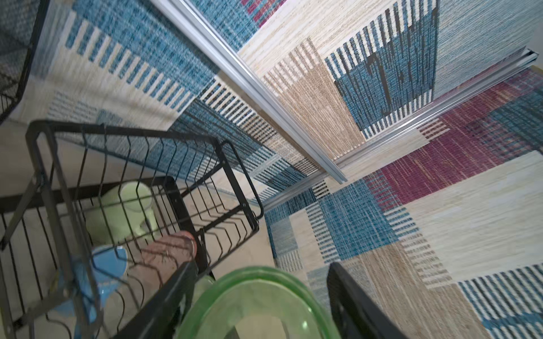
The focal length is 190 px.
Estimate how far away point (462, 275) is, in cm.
47.4
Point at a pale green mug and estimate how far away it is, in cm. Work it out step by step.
Position in the image: (129, 217)
Edges: (112, 188), (127, 237)
Size in pixels = √((127 − 112)² + (237 − 188)²) = 51 px
Actual size ≈ 8.8 cm
Distance from the camera = focal length × actual size / size in pixels = 190 × 8.8 / 51 = 32.8 cm
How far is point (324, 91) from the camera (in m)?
0.481
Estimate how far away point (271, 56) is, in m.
0.384
